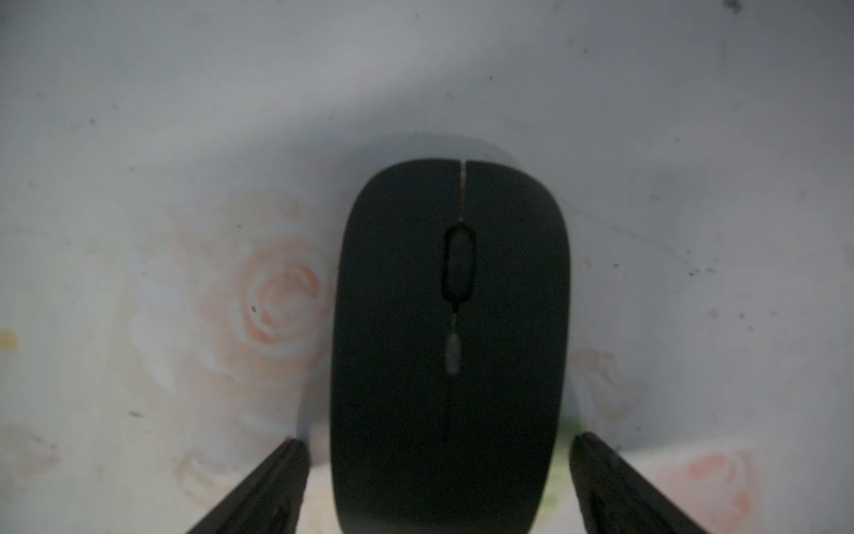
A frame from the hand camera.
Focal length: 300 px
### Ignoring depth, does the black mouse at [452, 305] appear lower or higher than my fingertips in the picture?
Higher

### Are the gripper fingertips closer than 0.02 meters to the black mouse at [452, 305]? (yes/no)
No

